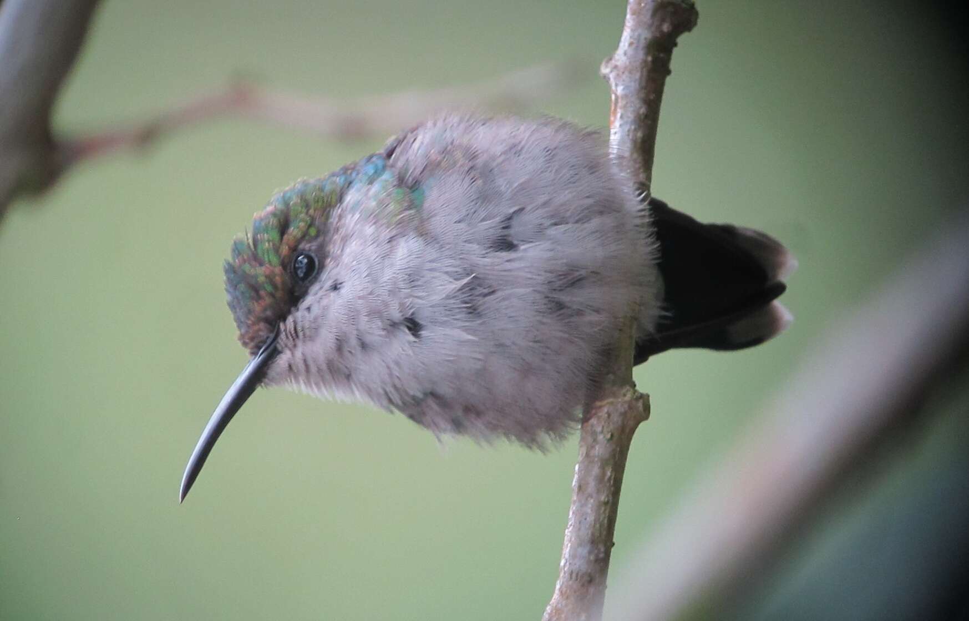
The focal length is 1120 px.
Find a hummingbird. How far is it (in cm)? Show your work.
Pixel: (485, 283)
Endpoints: (233, 302), (790, 254)
Apparent size = √((790 - 233)² + (302 - 254)²) = 559 px
True size ≈ 5.6 cm
Depth = focal length × true size / apparent size = 1120 × 5.6 / 559 = 11.2 cm
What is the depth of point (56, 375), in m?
0.119
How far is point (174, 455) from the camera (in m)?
0.120
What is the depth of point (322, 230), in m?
0.114
